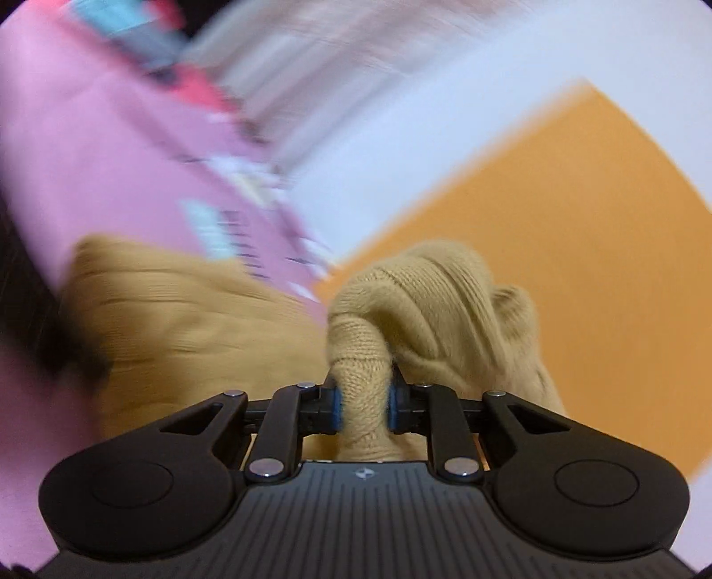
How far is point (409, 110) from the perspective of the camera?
544mm

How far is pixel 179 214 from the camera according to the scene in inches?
9.76

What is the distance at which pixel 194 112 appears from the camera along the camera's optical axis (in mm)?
405

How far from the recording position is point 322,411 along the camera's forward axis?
9.1cm

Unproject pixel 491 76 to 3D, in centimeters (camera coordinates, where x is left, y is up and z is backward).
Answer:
(-23.4, 40.7, -49.5)

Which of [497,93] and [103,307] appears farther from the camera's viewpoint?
[497,93]

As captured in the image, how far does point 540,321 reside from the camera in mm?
383

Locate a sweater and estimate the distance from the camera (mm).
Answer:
(365, 356), 106 mm

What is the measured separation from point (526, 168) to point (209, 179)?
42.6 cm

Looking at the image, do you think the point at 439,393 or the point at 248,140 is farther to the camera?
the point at 248,140

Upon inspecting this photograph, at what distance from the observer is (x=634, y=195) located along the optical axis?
0.356 meters

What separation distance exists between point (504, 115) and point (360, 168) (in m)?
0.275

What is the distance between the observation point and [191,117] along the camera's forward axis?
387 millimetres

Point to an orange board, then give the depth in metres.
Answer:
[578,214], 0.386 metres

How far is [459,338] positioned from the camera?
11.0 cm

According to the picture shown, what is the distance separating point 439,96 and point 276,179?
333 mm

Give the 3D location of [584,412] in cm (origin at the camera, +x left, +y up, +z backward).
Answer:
(-27.8, -15.0, -33.8)

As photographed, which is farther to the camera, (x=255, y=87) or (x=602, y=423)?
(x=255, y=87)

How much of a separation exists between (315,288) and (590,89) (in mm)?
576
